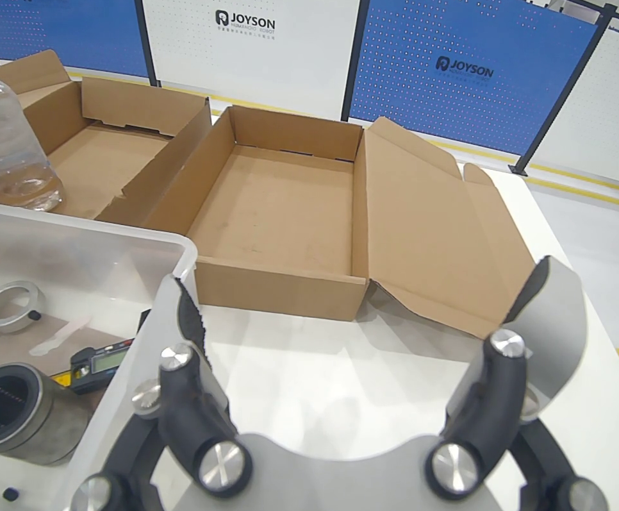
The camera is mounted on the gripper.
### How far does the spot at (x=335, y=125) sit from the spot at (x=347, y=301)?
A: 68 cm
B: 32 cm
B

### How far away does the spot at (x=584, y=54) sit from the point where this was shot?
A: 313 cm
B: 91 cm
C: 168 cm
C

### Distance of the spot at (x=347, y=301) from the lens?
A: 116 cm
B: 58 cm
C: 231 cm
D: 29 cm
D

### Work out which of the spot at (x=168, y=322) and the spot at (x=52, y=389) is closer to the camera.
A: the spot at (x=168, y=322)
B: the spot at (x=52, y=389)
A

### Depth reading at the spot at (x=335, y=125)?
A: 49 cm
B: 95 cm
A

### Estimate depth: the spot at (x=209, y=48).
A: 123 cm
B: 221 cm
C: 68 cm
B

